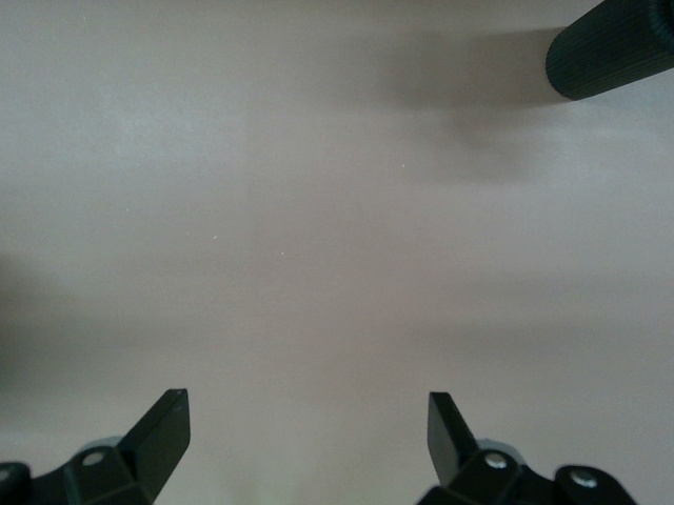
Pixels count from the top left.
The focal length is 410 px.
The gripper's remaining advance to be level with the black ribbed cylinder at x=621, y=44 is 25.0 centimetres.
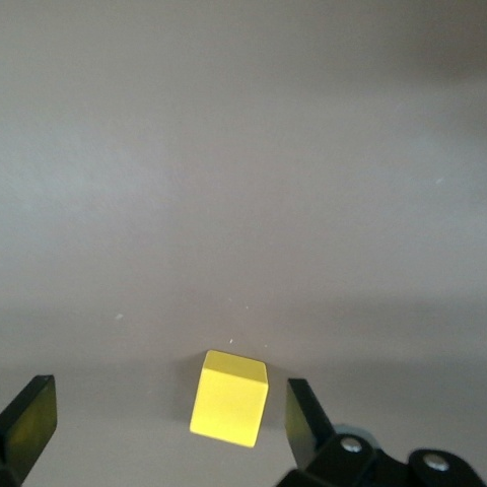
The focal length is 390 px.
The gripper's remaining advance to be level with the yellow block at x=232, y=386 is 10.7 centimetres.
